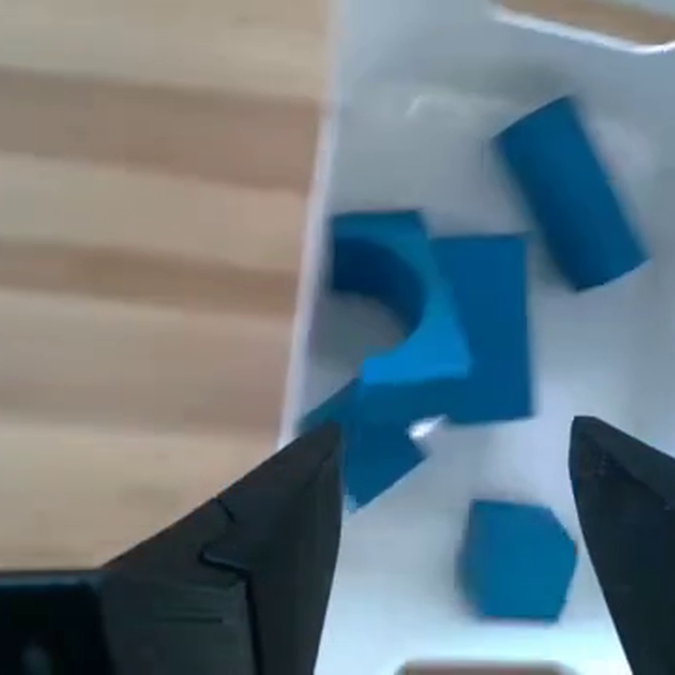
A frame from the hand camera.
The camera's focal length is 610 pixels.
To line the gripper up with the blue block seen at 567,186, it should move 4.5 cm right and 3.1 cm up.
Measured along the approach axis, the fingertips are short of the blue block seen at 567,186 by 12.1 cm.
